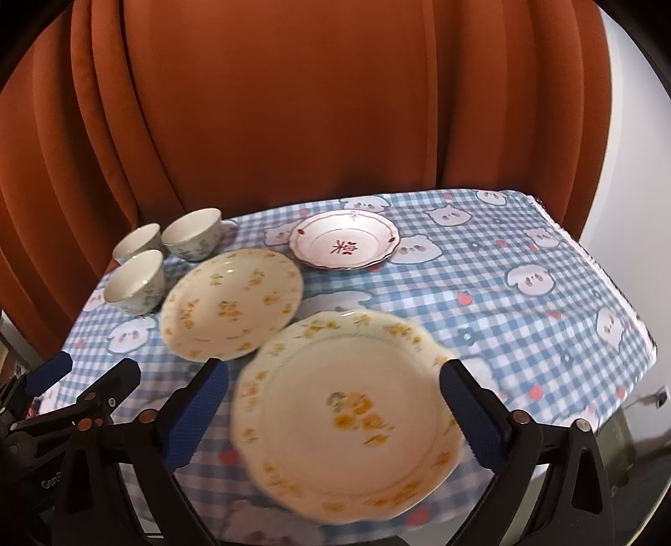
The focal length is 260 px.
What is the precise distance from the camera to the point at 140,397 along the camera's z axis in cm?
24.4

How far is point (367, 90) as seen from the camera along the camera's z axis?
397 millimetres

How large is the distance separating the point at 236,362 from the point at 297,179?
0.411 metres

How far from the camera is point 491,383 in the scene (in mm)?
234

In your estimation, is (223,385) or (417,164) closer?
(223,385)

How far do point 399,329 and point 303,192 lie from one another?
1.358ft

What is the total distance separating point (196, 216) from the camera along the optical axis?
45.6 cm

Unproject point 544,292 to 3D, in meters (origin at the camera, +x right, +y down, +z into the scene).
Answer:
(0.343, 0.006, 0.318)

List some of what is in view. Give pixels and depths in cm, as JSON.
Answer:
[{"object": "scalloped plate", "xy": [348, 419], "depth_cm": 22.2}]

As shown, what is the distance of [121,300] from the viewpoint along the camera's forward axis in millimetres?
275

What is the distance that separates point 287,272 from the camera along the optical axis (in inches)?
13.60

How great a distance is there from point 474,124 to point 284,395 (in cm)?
65.3

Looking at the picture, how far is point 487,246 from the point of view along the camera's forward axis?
412 mm

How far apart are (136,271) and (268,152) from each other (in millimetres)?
348

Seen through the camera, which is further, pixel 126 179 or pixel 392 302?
pixel 126 179

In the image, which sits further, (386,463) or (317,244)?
(317,244)

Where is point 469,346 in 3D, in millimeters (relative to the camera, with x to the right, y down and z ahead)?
(162, 70, 273)

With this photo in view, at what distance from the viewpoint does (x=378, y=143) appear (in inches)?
19.13
